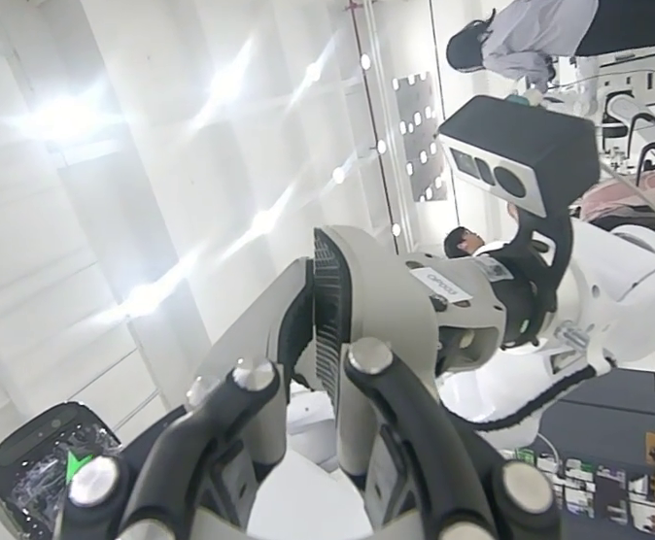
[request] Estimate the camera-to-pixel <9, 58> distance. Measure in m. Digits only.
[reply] 4.26
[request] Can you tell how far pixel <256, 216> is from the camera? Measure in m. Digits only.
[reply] 6.06
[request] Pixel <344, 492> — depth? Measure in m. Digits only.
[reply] 0.47
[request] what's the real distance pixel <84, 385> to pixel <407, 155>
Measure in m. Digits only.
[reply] 5.99
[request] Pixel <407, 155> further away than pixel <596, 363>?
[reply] Yep.
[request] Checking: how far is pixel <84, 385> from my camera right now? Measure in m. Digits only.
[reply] 4.92
